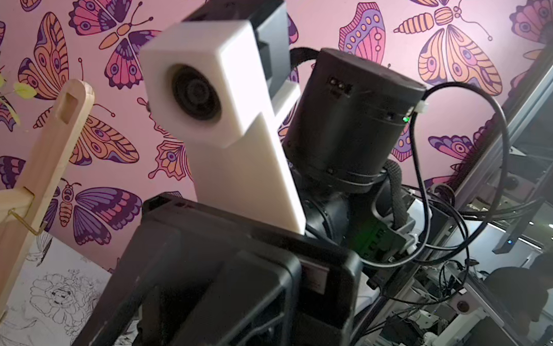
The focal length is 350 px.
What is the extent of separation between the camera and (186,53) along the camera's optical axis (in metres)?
0.10

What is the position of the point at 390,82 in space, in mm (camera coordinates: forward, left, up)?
(181, -53, 41)

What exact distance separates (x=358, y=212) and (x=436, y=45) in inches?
23.69

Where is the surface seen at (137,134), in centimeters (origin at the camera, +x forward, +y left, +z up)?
(69.1, 29.7, 7.7)

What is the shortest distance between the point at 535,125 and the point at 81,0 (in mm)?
902

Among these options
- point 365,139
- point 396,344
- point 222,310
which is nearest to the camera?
point 222,310

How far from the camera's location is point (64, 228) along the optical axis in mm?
706

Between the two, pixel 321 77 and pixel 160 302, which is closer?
pixel 160 302

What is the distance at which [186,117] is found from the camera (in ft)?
0.39

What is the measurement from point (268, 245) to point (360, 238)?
0.408ft

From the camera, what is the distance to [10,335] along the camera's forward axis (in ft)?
1.42

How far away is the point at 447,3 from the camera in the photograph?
0.71 m

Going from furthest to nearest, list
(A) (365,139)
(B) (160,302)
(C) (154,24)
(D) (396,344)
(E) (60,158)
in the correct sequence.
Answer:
(D) (396,344) > (C) (154,24) > (E) (60,158) > (A) (365,139) > (B) (160,302)

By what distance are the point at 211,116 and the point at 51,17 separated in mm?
732

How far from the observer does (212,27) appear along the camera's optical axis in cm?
10.4

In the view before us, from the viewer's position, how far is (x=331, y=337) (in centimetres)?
14.3

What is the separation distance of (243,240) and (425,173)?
70.0cm

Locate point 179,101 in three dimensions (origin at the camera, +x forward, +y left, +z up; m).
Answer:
(0.116, 0.034, 0.023)

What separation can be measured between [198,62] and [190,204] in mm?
78

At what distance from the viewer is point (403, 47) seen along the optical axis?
28.41 inches

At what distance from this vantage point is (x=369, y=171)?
200mm

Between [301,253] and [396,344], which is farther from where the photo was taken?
[396,344]

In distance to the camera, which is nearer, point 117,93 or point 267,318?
point 267,318
